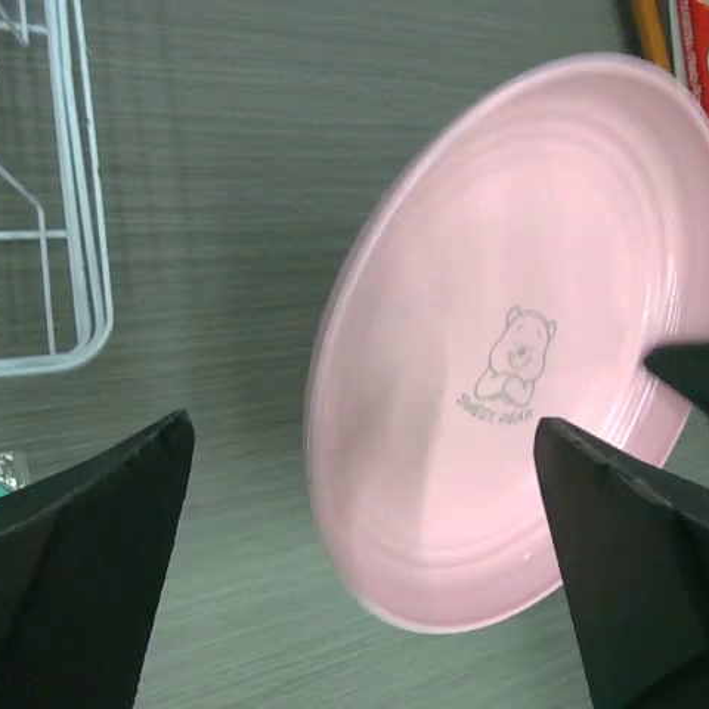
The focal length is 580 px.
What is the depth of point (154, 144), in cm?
33.4
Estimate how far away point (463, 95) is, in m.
0.427
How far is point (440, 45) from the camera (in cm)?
42.5
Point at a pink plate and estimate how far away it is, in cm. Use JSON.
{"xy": [550, 242], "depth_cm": 19.9}
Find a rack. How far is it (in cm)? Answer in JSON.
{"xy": [53, 235], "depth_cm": 30.5}
